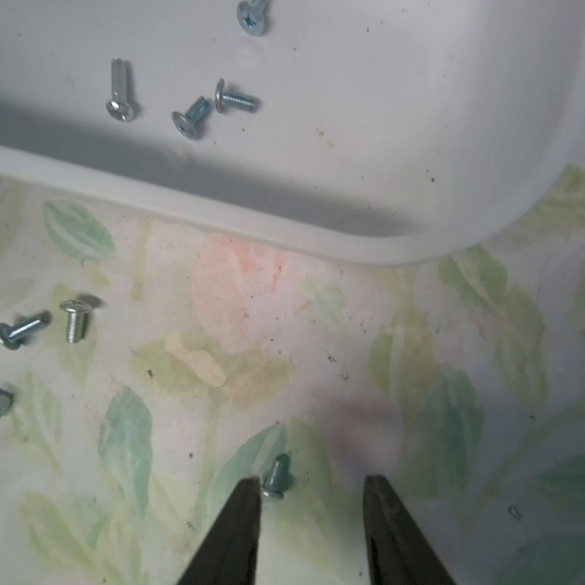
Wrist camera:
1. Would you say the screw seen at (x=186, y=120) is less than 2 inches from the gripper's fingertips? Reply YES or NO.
NO
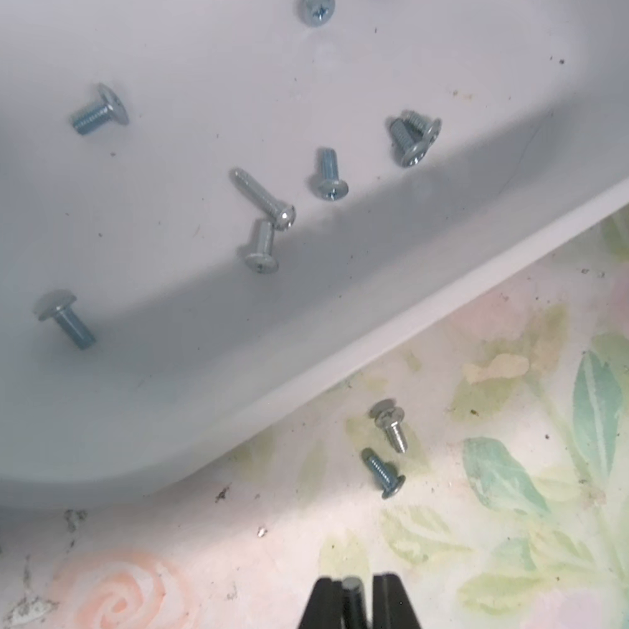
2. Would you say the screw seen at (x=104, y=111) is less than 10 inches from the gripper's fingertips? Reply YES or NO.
YES
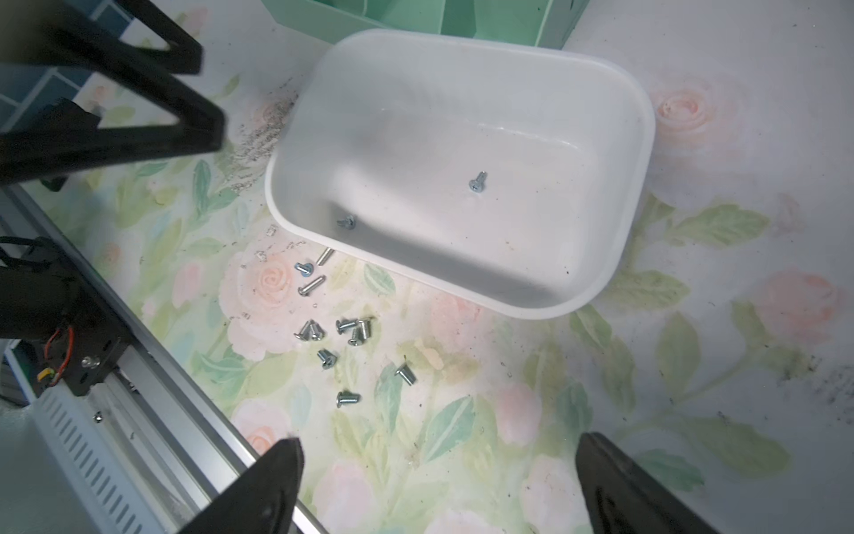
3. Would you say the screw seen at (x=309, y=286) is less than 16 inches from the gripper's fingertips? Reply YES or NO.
YES
